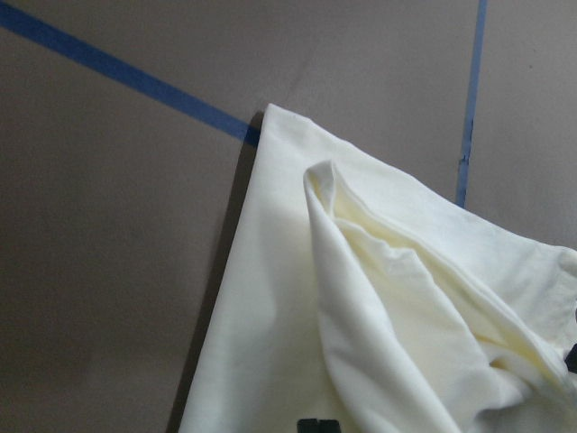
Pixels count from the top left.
The depth of the spot at (x=283, y=28) is 22.2 cm.
Compared with the spot at (x=362, y=373), the spot at (x=439, y=105) is farther from the lens by 10.9 cm.
In camera coordinates, the spot at (x=123, y=186) has a depth of 17.1 cm.
The spot at (x=433, y=193) and the spot at (x=259, y=261) differ in depth, and the closer of them is the spot at (x=259, y=261).
The range from the camera to the spot at (x=298, y=362) is 20.0 cm.
